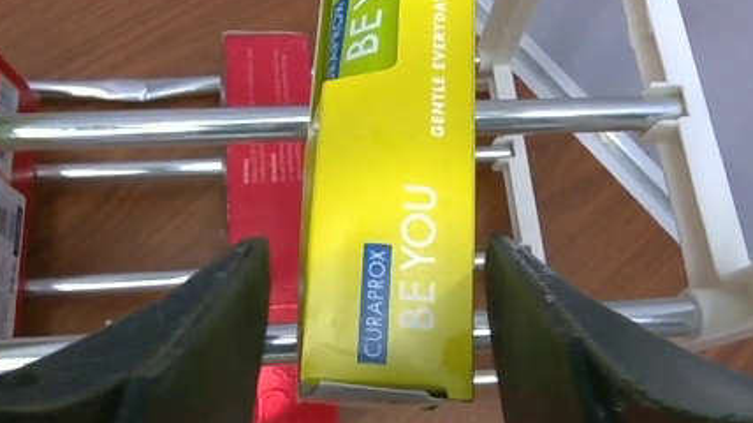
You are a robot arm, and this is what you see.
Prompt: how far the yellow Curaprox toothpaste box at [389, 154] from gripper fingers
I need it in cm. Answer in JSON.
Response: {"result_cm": 2}

